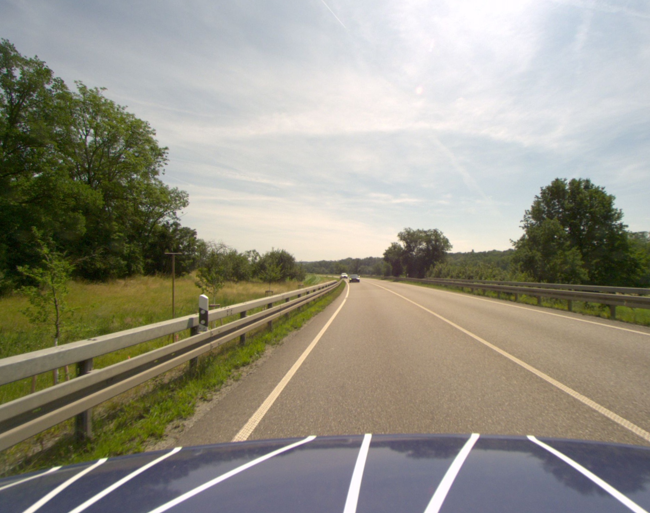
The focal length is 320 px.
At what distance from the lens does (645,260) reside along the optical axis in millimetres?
39479

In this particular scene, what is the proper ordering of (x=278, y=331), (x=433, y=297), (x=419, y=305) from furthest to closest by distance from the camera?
(x=433, y=297), (x=419, y=305), (x=278, y=331)

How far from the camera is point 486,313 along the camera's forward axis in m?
11.1

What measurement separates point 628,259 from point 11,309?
66.3m

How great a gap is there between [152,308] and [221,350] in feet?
84.4

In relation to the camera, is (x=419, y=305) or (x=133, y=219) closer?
(x=419, y=305)

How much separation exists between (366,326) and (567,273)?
31045 millimetres

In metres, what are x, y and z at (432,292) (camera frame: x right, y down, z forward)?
(8.48, 2.80, 23.61)

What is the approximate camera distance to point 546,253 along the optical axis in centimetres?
3093

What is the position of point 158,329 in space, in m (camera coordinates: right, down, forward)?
(-10.47, 4.83, 22.02)

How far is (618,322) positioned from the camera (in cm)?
849

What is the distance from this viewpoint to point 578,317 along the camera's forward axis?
915 cm

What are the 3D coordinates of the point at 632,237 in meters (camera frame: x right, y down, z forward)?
(45.79, -2.99, 41.25)

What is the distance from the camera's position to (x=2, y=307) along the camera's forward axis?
24.6 metres

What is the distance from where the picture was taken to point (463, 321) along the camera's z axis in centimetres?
960

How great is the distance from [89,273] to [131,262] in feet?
17.6

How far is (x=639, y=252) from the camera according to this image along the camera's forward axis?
135ft

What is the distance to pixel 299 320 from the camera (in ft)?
37.5

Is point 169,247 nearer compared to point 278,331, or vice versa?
point 278,331

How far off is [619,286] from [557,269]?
1487 centimetres

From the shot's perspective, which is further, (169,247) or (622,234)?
(169,247)

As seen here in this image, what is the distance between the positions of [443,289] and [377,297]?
7.17 meters

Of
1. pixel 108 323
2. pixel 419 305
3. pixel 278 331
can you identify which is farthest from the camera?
pixel 108 323
